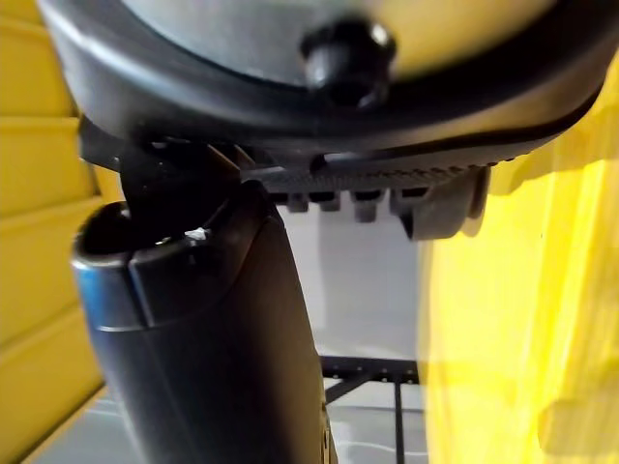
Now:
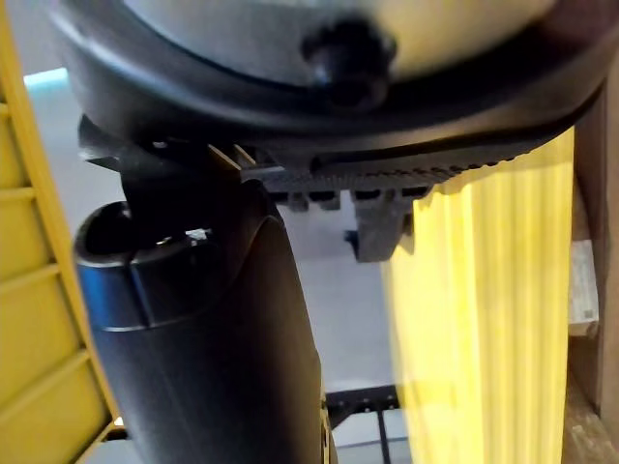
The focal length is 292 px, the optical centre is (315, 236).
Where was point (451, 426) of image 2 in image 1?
[502, 427]
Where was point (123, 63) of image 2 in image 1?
moved
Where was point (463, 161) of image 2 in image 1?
on the gripper
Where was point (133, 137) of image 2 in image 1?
on the gripper
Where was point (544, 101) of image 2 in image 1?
on the gripper
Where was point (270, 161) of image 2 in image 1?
on the gripper
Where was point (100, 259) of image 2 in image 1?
on the gripper
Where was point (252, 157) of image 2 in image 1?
on the gripper
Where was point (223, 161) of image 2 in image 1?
on the gripper
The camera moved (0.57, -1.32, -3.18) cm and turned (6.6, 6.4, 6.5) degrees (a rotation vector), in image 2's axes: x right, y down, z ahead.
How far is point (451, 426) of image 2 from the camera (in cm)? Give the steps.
Match in image 1: (502, 427)
Lens distortion: small
With the camera's turn undone = (502, 427) rotated by (-6.6, -6.4, -6.5) degrees = (493, 442)
Disparity in x = 493 - 451 = 42 px
Pixels from centre = 493 - 315 = 178 px
Depth = (focal length * move right - pixels from centre * move ahead) / disparity = (292 * 0.57 - 178 * (-3.18)) / 42 = (166.44 - (-566.04)) / 42 = 732.48 / 42 = 17.4 cm
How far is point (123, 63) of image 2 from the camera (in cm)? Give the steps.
Match in image 1: it moved, so can't triangulate
Depth by eye ≈ 5.3 cm
